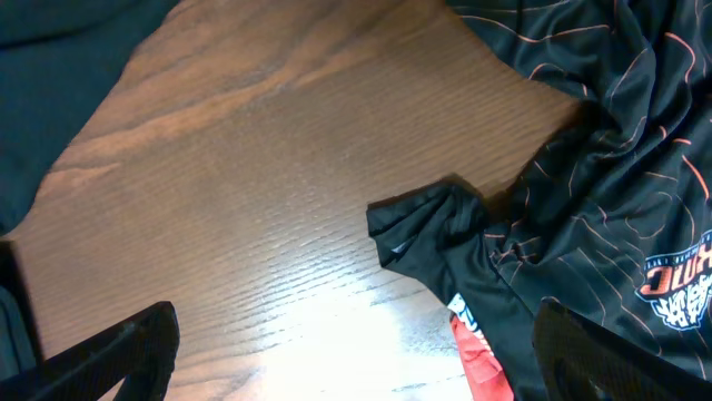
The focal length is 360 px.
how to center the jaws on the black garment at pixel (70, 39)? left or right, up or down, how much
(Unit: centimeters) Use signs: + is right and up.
(-20.0, +6.9)

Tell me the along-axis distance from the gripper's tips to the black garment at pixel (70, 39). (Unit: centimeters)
20.2

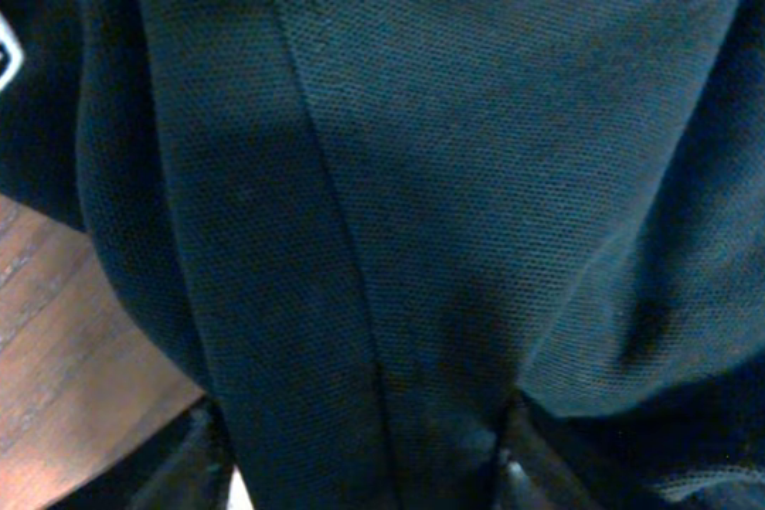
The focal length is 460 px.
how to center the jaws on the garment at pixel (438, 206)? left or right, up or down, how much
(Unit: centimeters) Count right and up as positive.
(+1.3, +4.6)

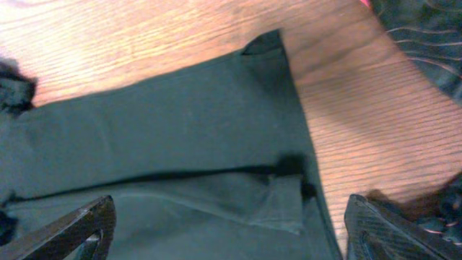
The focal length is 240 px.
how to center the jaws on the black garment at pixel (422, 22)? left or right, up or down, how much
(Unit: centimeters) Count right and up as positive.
(+16.6, +7.2)

